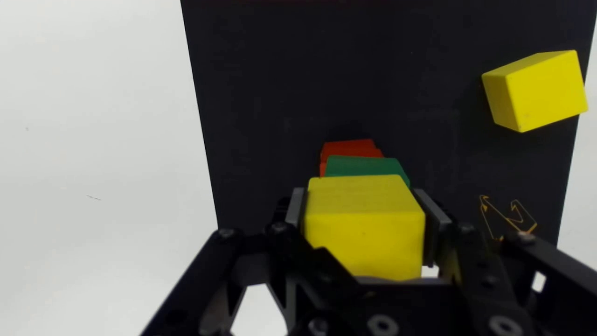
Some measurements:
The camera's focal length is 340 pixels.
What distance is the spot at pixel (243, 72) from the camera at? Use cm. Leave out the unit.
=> 35.1
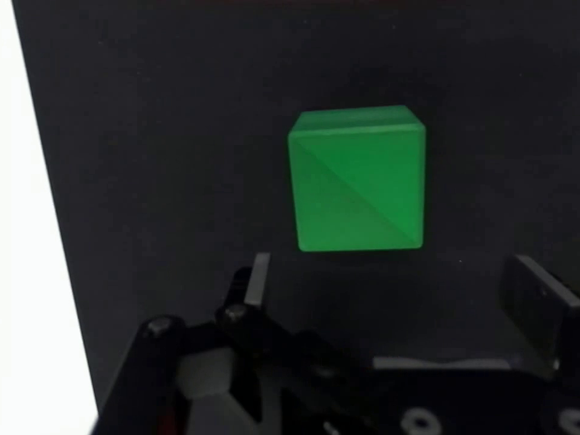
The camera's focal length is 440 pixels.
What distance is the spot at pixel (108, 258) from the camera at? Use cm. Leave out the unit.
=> 26.7
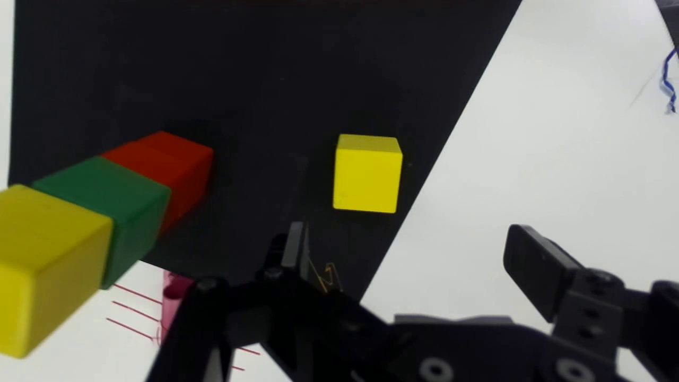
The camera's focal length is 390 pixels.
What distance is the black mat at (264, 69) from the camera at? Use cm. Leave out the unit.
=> 32.2
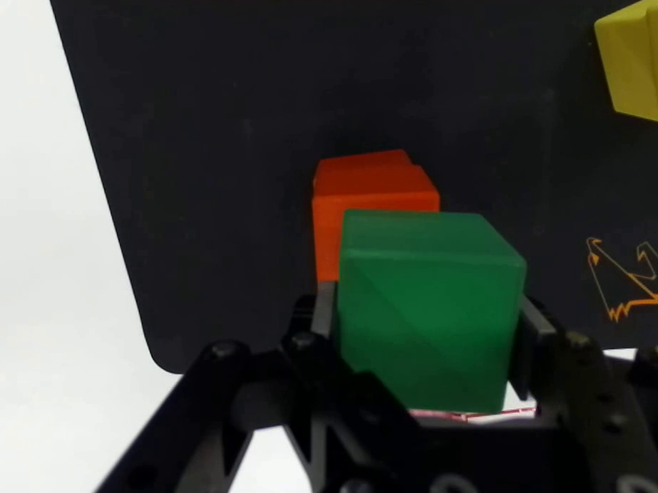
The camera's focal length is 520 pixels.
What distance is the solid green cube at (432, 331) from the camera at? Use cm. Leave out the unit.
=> 14.9
